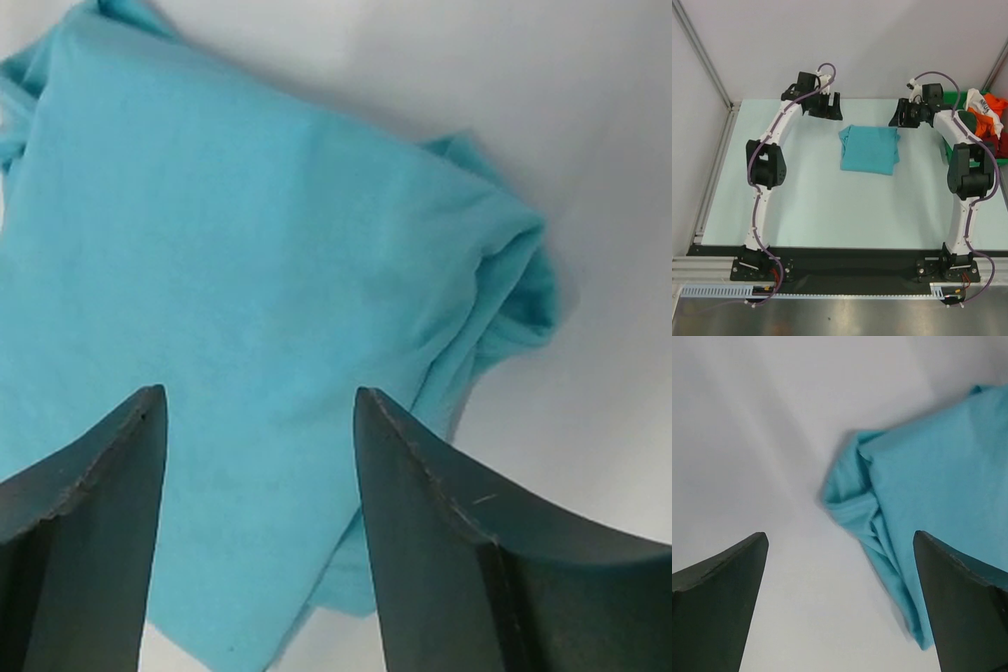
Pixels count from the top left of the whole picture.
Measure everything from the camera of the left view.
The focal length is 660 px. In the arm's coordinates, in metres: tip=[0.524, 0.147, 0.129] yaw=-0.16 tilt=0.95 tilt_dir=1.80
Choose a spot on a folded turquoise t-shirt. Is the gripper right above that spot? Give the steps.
Folded turquoise t-shirt: at (216, 321)
Where the gripper would land: (406, 387)
Offset right in the picture ≈ -0.077 m
Offset up in the picture ≈ 0.026 m
Picture right, in the arm's axes = (cos(yaw), sin(yaw)) = (cos(-0.16), sin(-0.16)) = (0.987, -0.159)
Picture up, in the arm's axes = (-sin(yaw), cos(yaw)) = (0.159, 0.987)
Move = offset right × picture right + offset up × picture up = -0.077 × (0.987, -0.159) + 0.026 × (0.159, 0.987) = (-0.072, 0.038) m
New position = tip + move = (0.524, 0.147) + (-0.072, 0.038) = (0.452, 0.185) m
Distance to move = √((-0.072)² + 0.038²) = 0.081 m
Lined up (within 0.02 m)? 0.081 ≥ 0.02, so no
